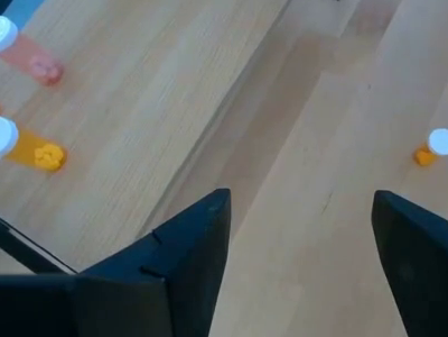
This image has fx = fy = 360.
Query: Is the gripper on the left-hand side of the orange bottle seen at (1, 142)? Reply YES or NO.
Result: NO
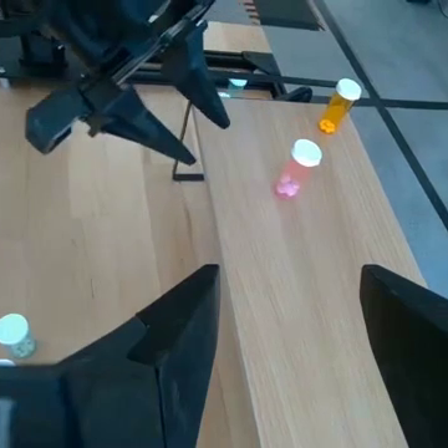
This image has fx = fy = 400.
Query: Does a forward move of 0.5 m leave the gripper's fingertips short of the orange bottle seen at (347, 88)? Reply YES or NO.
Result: NO
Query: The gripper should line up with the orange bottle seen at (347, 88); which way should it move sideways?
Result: right
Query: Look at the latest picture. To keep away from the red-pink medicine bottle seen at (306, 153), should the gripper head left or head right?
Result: left
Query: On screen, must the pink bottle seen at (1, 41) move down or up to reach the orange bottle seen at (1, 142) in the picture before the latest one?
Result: down
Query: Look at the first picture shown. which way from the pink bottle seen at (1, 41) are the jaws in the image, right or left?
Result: right
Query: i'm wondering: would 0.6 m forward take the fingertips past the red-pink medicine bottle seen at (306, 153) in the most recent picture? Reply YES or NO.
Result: YES
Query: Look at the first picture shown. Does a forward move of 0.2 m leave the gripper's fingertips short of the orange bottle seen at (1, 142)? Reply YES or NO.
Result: NO
